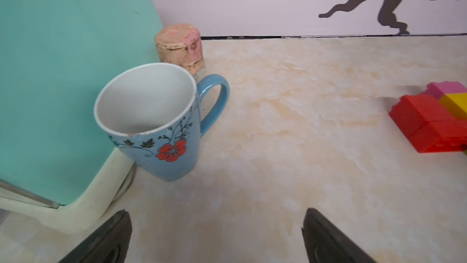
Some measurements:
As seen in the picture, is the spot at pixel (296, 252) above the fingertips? No.
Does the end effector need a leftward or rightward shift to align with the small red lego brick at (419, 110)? Right.
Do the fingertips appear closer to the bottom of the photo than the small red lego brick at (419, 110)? Yes.
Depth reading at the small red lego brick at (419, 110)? Around 0.214 m.
